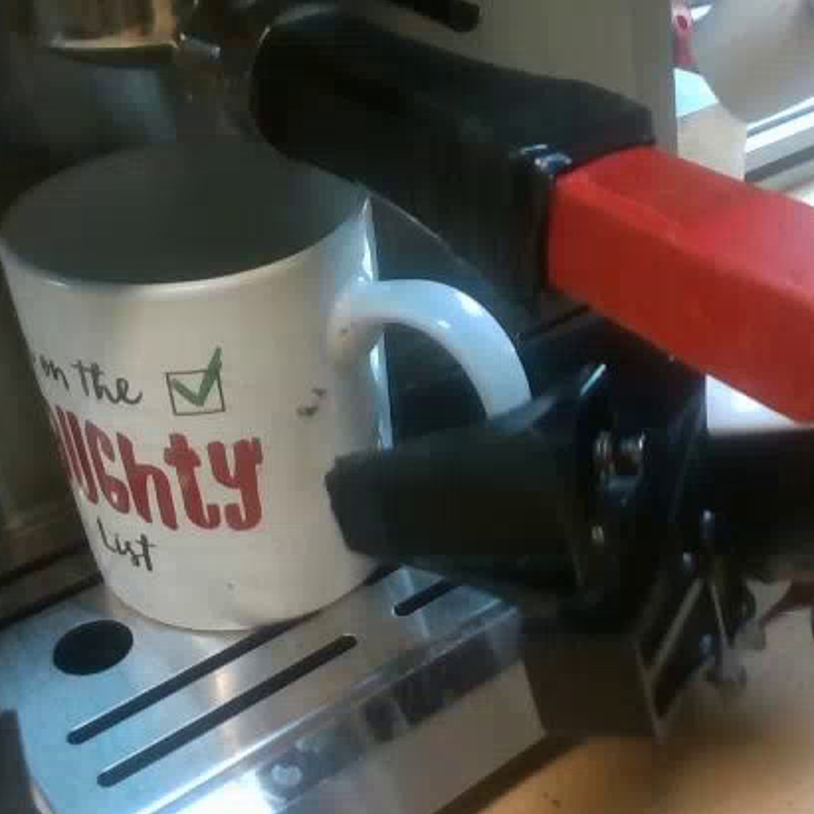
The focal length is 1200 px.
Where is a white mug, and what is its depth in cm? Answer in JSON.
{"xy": [203, 302], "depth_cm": 23.8}
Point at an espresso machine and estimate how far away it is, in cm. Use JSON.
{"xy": [234, 781], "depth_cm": 25.7}
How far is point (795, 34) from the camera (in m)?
0.281
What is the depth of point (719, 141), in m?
0.504
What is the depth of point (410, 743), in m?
0.271
